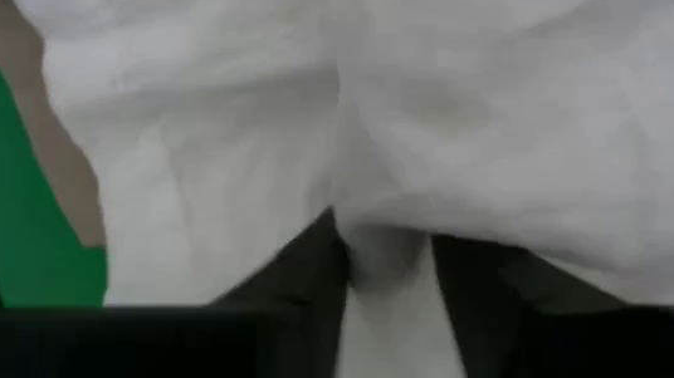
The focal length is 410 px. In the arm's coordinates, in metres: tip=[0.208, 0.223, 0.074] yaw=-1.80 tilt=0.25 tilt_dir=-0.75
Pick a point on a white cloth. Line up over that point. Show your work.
White cloth: at (537, 119)
Going straight down, the gripper lands at: (394, 223)
Offset right in the image: about 0.026 m
Offset up in the image: about 0.030 m
Image right, in the arm's axes = (cos(yaw), sin(yaw)) = (cos(-1.80), sin(-1.80)) = (-0.227, -0.974)
Image up, in the arm's axes = (-sin(yaw), cos(yaw)) = (0.974, -0.227)
Move = offset right * image right + offset up * image up = 0.026 * (-0.227, -0.974) + 0.030 * (0.974, -0.227) = (0.023, -0.032) m
Target = tip + move = (0.208, 0.223) + (0.023, -0.032) = (0.231, 0.191) m
Distance to move = sqrt(0.023^2 + (-0.032)^2) = 0.039 m
Lined up already (within 0.02 m)? 0.039 >= 0.02, so no
